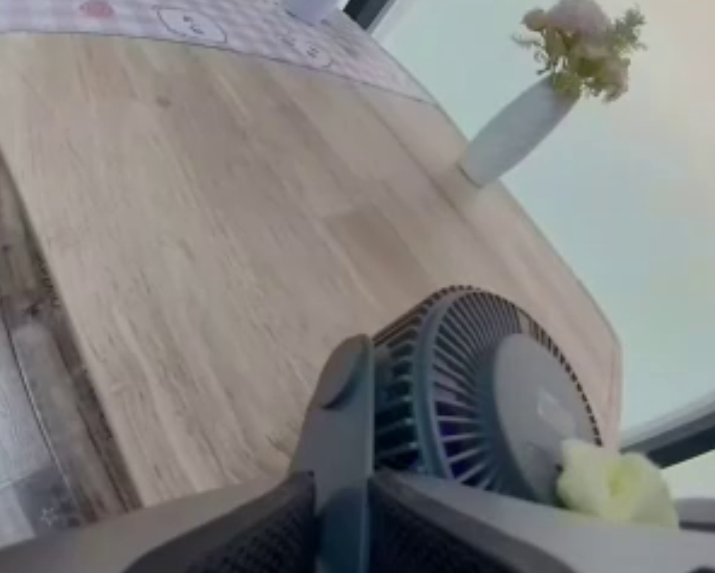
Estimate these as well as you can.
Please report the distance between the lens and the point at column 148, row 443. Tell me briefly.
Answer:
The point at column 148, row 443 is at a depth of 129 millimeters.
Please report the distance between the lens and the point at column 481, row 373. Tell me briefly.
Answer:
The point at column 481, row 373 is at a depth of 136 millimeters.
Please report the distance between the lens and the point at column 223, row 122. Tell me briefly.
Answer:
The point at column 223, row 122 is at a depth of 271 millimeters.
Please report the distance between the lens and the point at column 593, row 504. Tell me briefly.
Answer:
The point at column 593, row 504 is at a depth of 97 millimeters.
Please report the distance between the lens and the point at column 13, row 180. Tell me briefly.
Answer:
The point at column 13, row 180 is at a depth of 146 millimeters.
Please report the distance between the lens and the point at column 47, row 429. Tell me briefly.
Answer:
The point at column 47, row 429 is at a depth of 605 millimeters.
